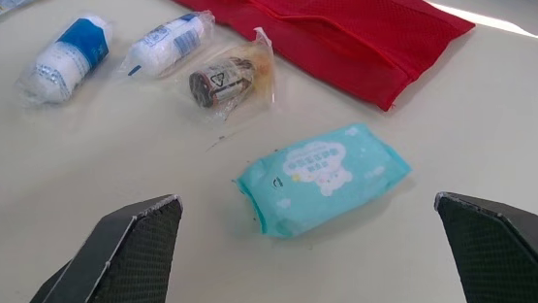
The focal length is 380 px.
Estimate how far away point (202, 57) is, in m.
0.313
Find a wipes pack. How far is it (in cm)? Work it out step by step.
Pixel: (323, 177)
Edges: (306, 140), (341, 213)
Size in the image = sqrt((341 - 306)**2 + (213 - 140)**2) = 81 px
Physical size ~ 4.9 cm
Depth = focal length * physical size / size in the image = 380 * 4.9 / 81 = 23.0 cm
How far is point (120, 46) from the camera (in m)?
0.324
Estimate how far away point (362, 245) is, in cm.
20.6
